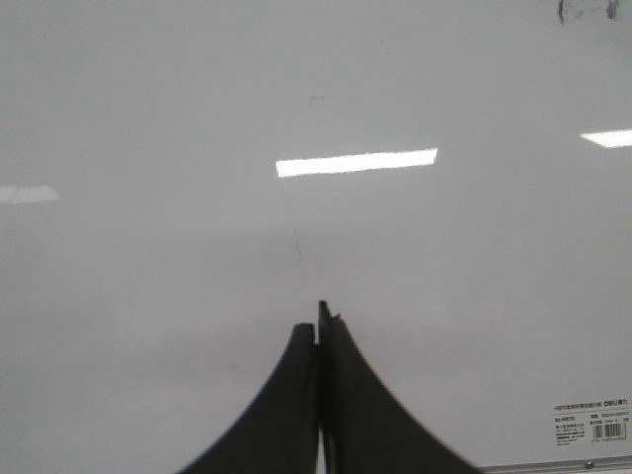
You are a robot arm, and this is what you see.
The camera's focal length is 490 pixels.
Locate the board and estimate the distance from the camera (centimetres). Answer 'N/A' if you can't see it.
<148, 99>, 32.2 cm
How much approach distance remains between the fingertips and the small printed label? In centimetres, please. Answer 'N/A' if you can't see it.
15.7
